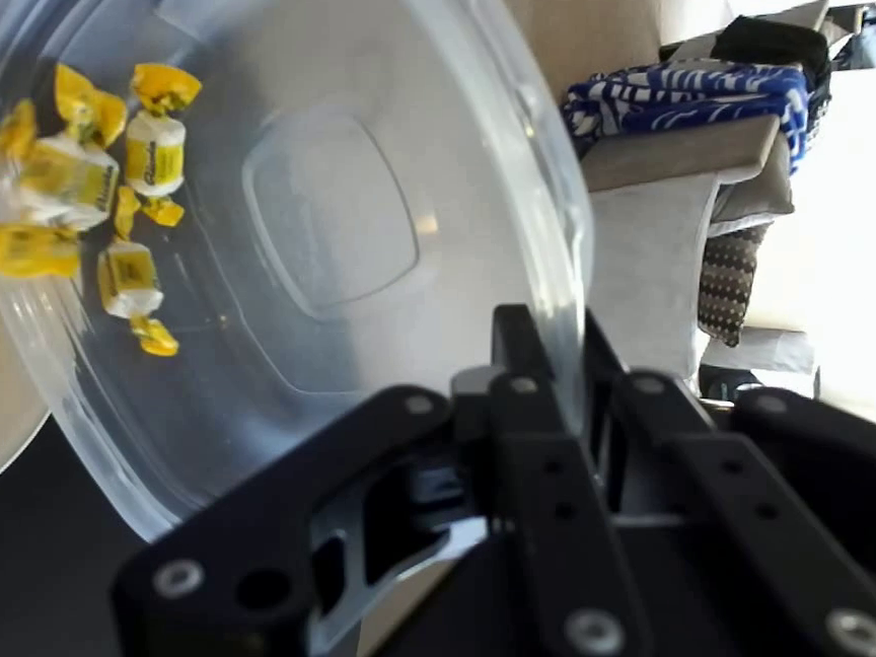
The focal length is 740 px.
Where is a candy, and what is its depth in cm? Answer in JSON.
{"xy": [163, 85], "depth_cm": 21.0}
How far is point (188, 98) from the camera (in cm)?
21.3
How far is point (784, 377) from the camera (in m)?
2.754
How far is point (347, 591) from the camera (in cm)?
10.6
